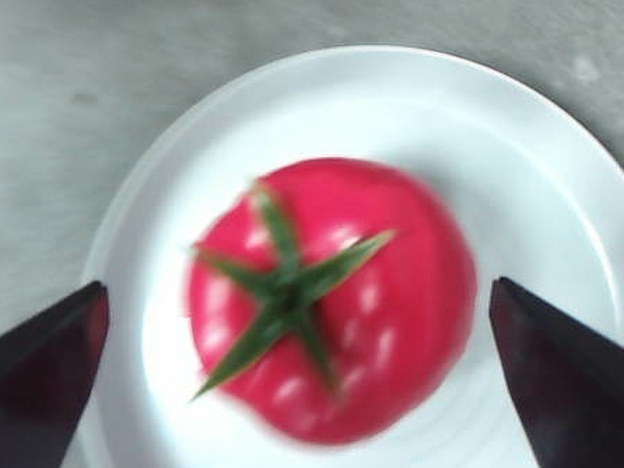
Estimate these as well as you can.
### Which way does the plate at pixel (554, 219) need to move, left or right, to be horizontally centred in the photo?
Left

### is a 0.1 m opening between the fingers wide enough for the tomato at pixel (333, 359)? True or false?
True

### Toward which side of the frame must the plate at pixel (554, 219) be moved to get to the green calyx at pixel (286, 290)? Say left or right.
Left

### Which direction, right or left, gets the tomato at pixel (333, 359) over to the plate at pixel (554, 219)?
Right

### As the frame is displayed, does the plate at pixel (554, 219) sit down or up from the tomato at pixel (333, 359)?
Up

### Toward the plate at pixel (554, 219) in the image: is the green calyx at pixel (286, 290) moved up or down?
Up

